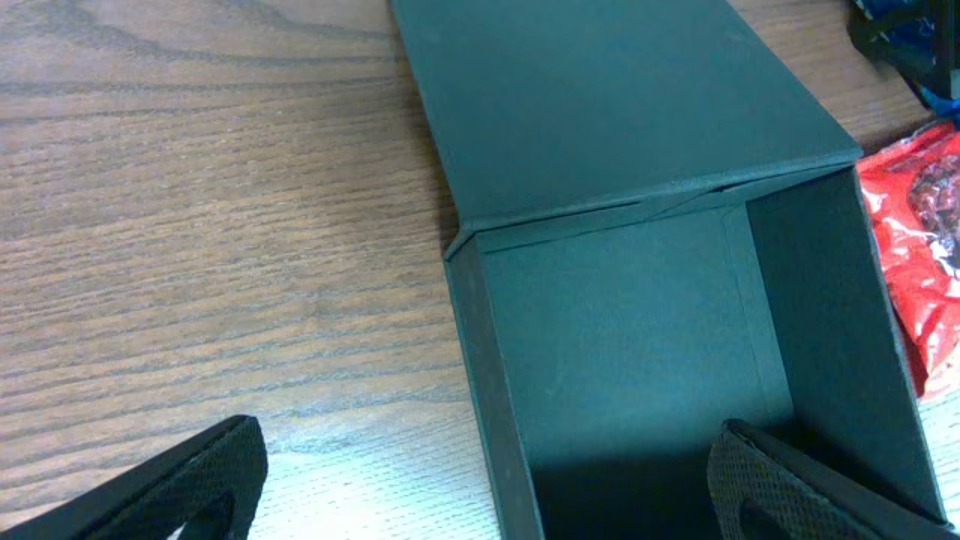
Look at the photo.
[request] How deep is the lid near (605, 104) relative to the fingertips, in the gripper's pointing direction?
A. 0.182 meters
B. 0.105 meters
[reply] A
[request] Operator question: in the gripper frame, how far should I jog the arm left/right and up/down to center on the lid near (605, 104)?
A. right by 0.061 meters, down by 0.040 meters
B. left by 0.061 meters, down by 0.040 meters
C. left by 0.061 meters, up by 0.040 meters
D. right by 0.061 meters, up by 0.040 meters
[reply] D
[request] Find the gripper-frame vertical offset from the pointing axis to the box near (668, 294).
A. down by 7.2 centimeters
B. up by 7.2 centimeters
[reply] A
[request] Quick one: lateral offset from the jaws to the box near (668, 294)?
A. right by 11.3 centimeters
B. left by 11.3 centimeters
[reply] A
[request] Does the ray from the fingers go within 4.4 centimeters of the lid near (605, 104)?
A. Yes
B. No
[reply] B
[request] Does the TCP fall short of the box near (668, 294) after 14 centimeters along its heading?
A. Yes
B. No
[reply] A
